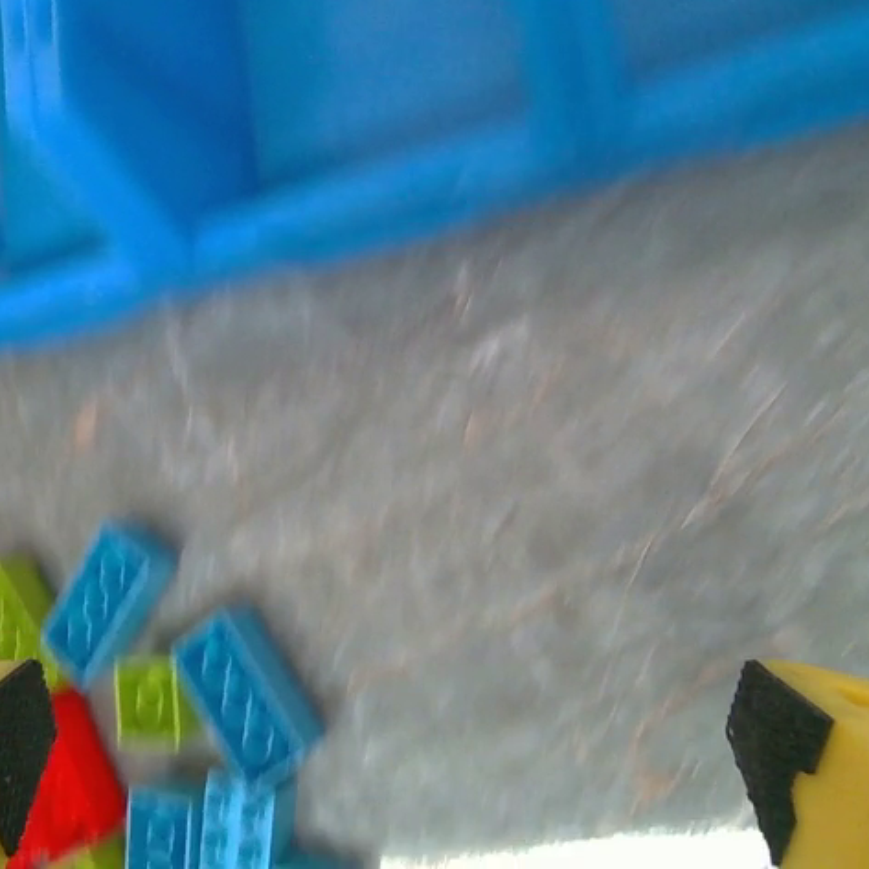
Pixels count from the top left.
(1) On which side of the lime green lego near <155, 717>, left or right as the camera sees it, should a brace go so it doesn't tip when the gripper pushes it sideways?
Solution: left
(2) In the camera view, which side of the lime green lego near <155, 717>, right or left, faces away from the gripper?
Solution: left
